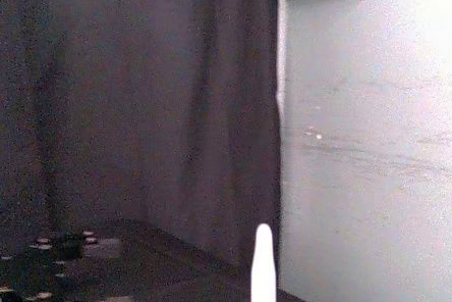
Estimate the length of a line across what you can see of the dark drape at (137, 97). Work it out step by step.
Physical size ≈ 47.1 cm
Opposite edges: (35, 100), (274, 94)
Size in the image = sqrt((274 - 35)^2 + (100 - 94)^2) = 239 px
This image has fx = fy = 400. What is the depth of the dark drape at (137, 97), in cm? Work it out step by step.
Distance from the camera = focal length * physical size / size in the image = 400 * 47.1 / 239 = 78.8 cm
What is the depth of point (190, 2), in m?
0.80
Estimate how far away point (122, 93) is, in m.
0.80
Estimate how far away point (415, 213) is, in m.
0.71
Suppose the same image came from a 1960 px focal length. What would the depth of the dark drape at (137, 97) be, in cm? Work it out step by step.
Distance from the camera = focal length * physical size / size in the image = 1960 * 47.1 / 239 = 386.3 cm
